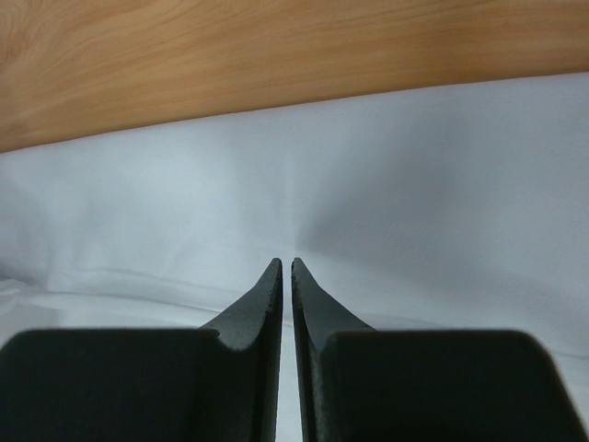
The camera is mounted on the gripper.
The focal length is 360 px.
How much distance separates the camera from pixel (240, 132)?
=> Somewhere near 0.155 m.
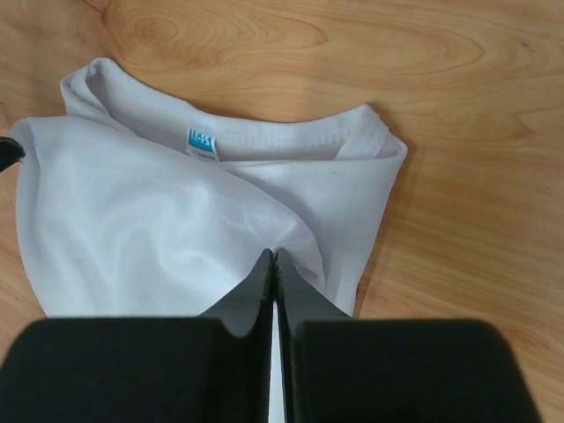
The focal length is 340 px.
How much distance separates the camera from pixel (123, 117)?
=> Somewhere near 0.214 m.
